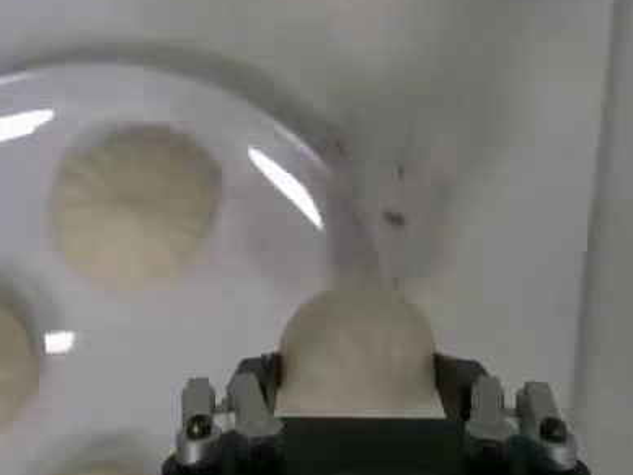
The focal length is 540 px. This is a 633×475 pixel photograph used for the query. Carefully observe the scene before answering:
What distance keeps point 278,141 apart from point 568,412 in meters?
0.28

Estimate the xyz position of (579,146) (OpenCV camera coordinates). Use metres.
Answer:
(0.190, -0.066, 0.379)

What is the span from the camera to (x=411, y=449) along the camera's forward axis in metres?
0.15

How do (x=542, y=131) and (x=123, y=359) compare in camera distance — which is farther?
(x=542, y=131)

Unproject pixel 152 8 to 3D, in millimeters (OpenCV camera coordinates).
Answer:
(-95, -132, 311)

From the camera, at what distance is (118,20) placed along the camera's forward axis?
1.008 feet

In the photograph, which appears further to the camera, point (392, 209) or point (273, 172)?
point (392, 209)

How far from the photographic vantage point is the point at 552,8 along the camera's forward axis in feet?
1.22

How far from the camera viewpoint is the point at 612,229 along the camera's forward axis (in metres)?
0.39

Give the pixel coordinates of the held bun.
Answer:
(356, 346)

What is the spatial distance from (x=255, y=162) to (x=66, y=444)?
0.19 m

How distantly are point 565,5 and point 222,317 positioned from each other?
32.1cm

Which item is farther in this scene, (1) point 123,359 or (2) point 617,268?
(2) point 617,268

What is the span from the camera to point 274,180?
0.31 meters

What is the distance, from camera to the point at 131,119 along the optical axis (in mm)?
293

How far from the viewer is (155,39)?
31.2 centimetres

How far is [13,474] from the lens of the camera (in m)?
0.29

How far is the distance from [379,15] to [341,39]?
0.102ft
